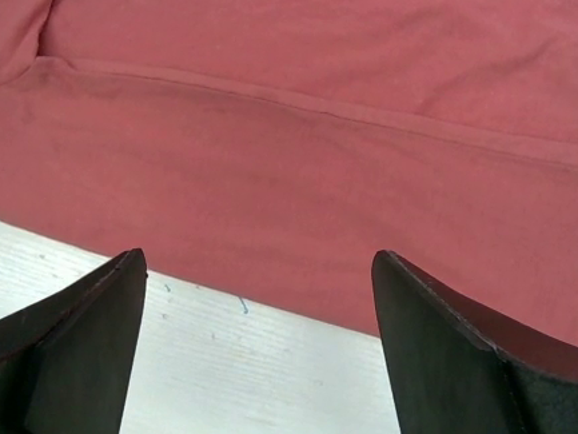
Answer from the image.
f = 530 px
what is distance of point (x=426, y=402) to the camera
(A) 2 in
(B) 1 in
(C) 4 in
=> (C) 4 in
Depth of point (x=493, y=158) from the viewer?
(A) 12 in
(B) 8 in
=> (A) 12 in
Determine whether the brick-red shirt near (x=358, y=34) is located at a distance greater than 19 in from the camera.
(A) Yes
(B) No
=> (B) No
So how far away from us is point (x=255, y=317) in this picture?
(A) 27 in
(B) 13 in
=> (B) 13 in
Can you see whether point (x=341, y=347) or point (x=439, y=430) is farther from the camera?
(A) point (x=439, y=430)
(B) point (x=341, y=347)
=> (B) point (x=341, y=347)
Distance from camera to point (x=554, y=87): does it exceed 30 in?
(A) No
(B) Yes
=> (A) No
